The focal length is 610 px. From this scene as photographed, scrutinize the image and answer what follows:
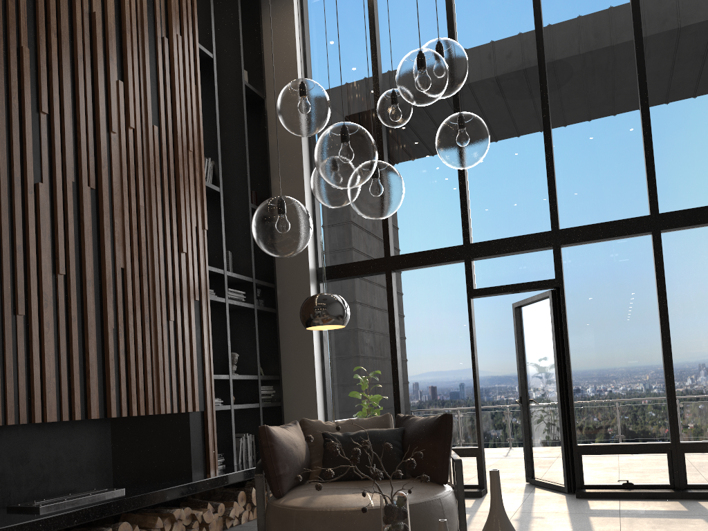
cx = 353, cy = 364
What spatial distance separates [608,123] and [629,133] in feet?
0.72

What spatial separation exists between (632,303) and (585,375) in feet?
2.58

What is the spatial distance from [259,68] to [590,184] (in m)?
3.91

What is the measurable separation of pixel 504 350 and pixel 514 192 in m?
17.9

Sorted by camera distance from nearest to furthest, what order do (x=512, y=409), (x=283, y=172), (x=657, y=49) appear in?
(x=657, y=49) → (x=283, y=172) → (x=512, y=409)

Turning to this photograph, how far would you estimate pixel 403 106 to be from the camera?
273cm

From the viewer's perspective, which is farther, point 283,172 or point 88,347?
point 283,172

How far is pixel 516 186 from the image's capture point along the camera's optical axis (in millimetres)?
6042

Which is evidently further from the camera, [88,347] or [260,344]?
[260,344]

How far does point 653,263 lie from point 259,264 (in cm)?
404

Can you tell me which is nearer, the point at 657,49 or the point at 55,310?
the point at 55,310

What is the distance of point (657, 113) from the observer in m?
5.55

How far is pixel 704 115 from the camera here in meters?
5.40

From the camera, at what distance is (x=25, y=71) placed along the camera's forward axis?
12.5 ft

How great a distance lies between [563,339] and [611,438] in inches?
40.5

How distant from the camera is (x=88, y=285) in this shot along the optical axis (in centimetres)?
411

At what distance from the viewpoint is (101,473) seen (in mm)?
4698

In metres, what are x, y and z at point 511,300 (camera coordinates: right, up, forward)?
(6.09, 2.45, 23.31)

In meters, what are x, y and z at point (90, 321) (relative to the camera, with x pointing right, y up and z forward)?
(-1.79, 0.29, 4.11)

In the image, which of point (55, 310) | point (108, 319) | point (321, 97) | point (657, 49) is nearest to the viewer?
point (321, 97)

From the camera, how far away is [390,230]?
653 centimetres

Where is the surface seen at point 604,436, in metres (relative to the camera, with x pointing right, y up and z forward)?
(2.34, -0.68, 5.66)

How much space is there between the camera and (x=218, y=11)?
663 cm
